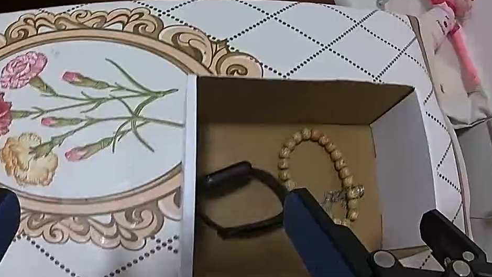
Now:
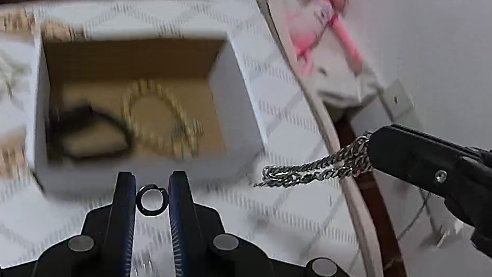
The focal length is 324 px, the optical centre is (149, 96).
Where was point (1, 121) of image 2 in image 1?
[122, 166]
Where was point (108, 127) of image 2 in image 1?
[261, 185]
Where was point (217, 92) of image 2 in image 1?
[382, 146]
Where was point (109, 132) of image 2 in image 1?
[262, 193]
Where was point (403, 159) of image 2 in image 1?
on the gripper
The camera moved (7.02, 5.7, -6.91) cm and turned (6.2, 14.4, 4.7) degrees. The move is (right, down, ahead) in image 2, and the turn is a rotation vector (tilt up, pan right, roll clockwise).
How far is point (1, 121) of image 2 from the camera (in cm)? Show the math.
In image 1: (122, 166)
Lens distortion: too large to triangulate
Depth by eye ≈ 28.9 cm
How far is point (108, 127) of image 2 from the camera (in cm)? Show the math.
In image 1: (261, 185)
Lens distortion: too large to triangulate
Depth by eye ≈ 29.9 cm
